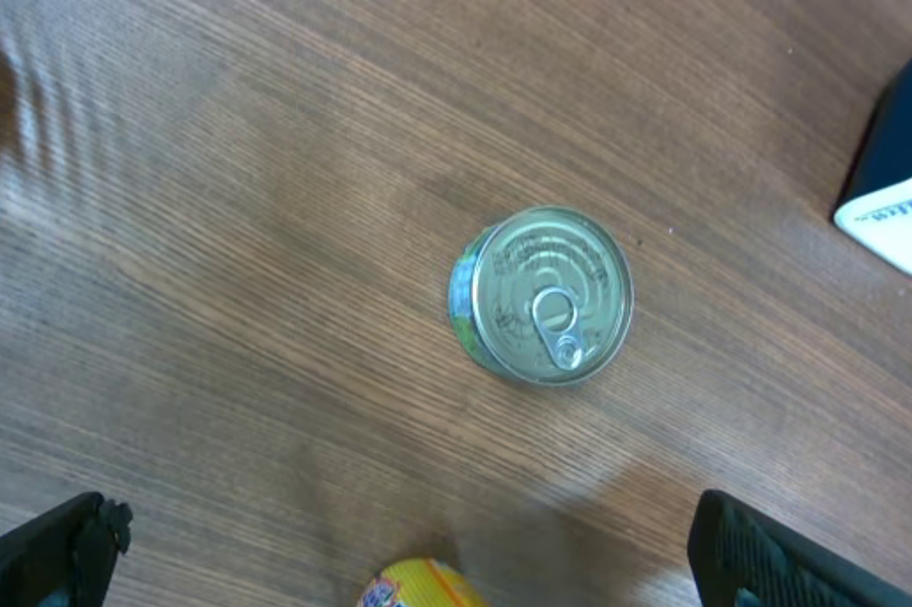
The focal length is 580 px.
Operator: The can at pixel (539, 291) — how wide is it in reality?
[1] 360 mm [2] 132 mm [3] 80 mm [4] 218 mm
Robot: [3]
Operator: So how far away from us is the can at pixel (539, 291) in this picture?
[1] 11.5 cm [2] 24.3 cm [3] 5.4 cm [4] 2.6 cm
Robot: [2]
